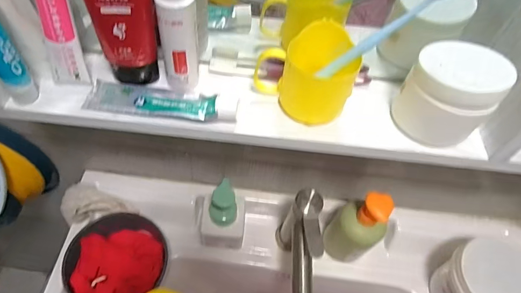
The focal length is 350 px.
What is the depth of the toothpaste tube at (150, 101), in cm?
37.6
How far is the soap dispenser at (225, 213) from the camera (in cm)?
61.2
